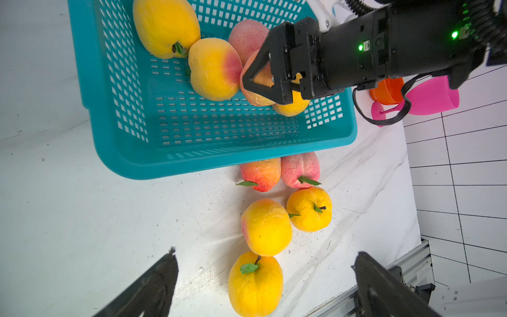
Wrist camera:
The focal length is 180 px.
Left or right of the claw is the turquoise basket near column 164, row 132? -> Left
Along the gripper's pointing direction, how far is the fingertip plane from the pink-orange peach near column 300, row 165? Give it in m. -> Approximately 0.193 m
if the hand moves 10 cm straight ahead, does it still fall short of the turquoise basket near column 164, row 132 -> Yes
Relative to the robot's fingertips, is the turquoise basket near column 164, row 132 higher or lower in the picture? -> Higher
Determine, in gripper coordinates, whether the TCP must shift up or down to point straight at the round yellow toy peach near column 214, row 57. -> Up
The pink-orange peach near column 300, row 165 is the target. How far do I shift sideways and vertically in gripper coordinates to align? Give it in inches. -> Right: 2.6 in and down: 2.1 in
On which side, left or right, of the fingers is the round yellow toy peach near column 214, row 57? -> Left
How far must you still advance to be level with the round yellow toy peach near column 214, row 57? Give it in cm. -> Approximately 20.1 cm
